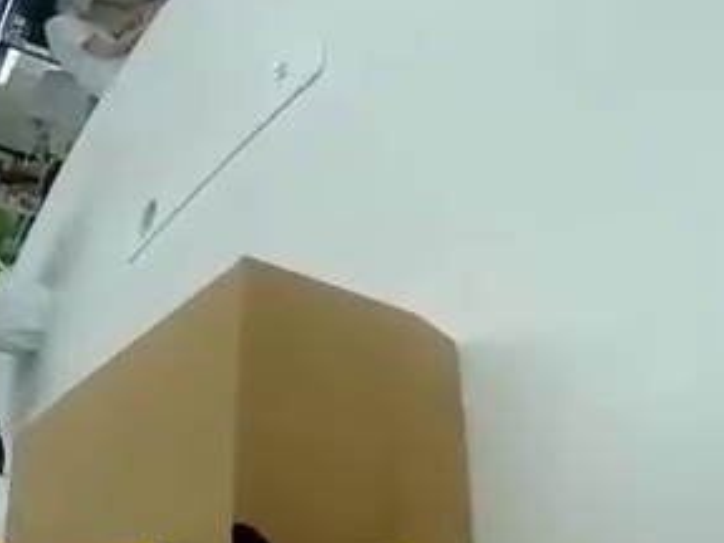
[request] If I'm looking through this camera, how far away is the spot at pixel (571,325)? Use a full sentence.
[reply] From where the picture was taken, the spot at pixel (571,325) is about 163 mm away.
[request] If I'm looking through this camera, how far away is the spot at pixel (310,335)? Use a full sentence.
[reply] From where the picture was taken, the spot at pixel (310,335) is about 131 mm away.
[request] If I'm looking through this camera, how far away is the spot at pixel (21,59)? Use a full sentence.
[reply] From where the picture was taken, the spot at pixel (21,59) is about 4395 mm away.
